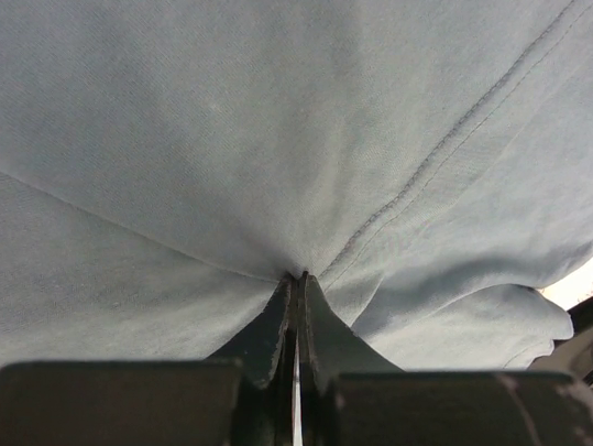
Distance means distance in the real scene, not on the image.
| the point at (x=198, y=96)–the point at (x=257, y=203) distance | 35 mm |
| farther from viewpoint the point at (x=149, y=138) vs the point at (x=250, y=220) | the point at (x=250, y=220) |
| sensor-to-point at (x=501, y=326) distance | 206 mm |
